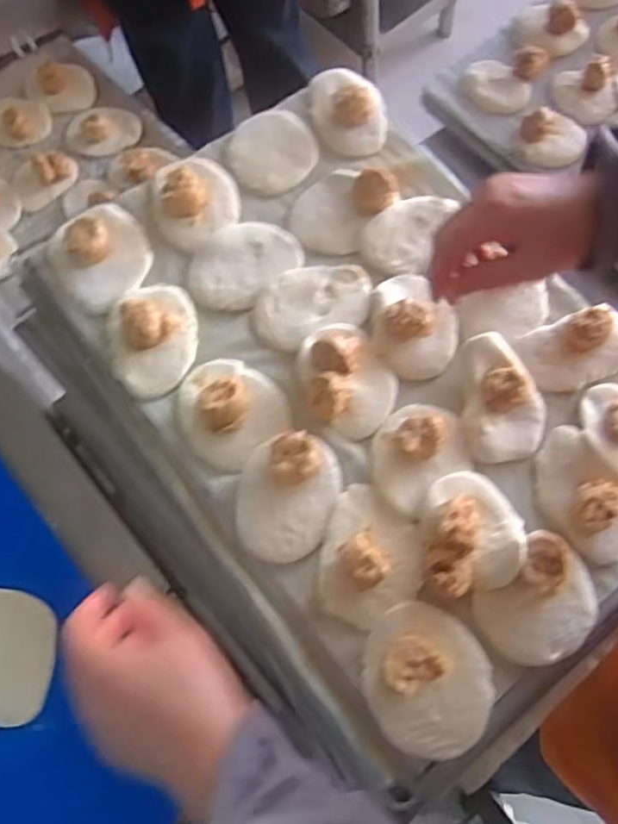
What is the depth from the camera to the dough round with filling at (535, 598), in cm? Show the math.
Edge pixels: (582, 560), (497, 652)
Actual size across the view: about 9.9 cm
Apparent size = sqrt((582 - 497)^2 + (652 - 560)^2) = 125 px
Focal length: about 630 px
Depth = focal length * actual size / apparent size = 630 * 9.9 / 125 = 49.9 cm
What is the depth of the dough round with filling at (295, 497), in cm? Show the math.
Edge pixels: (290, 430), (290, 563)
Actual size across the view: about 10.9 cm
Apparent size = 563 - 430 = 133 px
Depth = focal length * actual size / apparent size = 630 * 10.9 / 133 = 51.6 cm
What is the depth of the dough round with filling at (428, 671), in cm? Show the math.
Edge pixels: (428, 604), (429, 760)
Actual size across the view: about 11.8 cm
Apparent size = sqrt((429 - 428)^2 + (760 - 604)^2) = 156 px
Depth = focal length * actual size / apparent size = 630 * 11.8 / 156 = 47.7 cm
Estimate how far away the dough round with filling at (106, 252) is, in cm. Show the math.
Edge pixels: (62, 288), (142, 226)
Actual size across the view: about 9.6 cm
Apparent size = sqrt((142 - 62)^2 + (288 - 226)^2) = 101 px
Depth = focal length * actual size / apparent size = 630 * 9.6 / 101 = 59.9 cm
